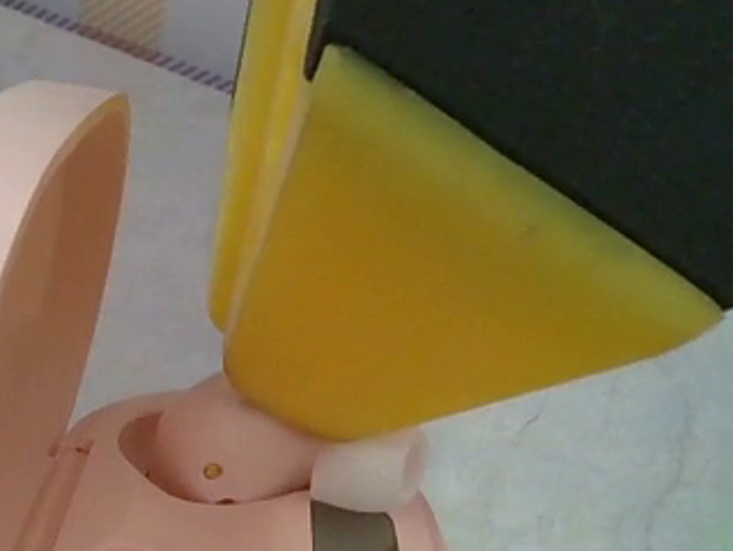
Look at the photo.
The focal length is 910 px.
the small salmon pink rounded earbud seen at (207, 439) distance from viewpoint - 89mm
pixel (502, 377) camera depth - 76mm
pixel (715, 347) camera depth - 639mm
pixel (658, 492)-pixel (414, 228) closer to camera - pixel (414, 228)
